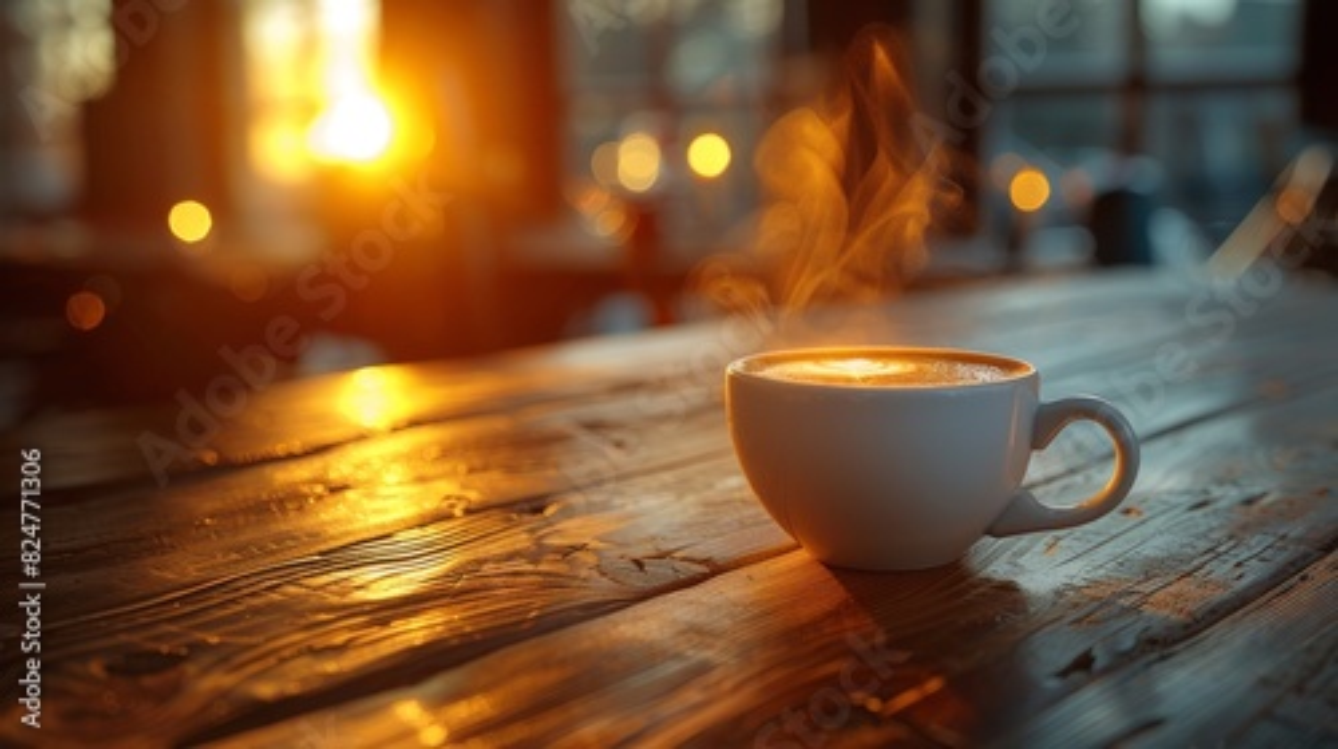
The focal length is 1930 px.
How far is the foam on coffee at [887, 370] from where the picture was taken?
approximately 59.4 centimeters

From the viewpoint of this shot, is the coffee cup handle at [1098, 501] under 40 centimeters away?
no

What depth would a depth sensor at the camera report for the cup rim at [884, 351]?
approximately 62.1 centimeters

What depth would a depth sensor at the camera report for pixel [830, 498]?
approximately 55.9 centimeters

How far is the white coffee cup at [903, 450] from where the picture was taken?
approximately 54.8 centimeters

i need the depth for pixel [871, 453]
approximately 55.0 centimeters

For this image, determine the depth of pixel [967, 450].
approximately 55.1 centimeters

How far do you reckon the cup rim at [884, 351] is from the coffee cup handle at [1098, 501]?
approximately 8.8 centimeters

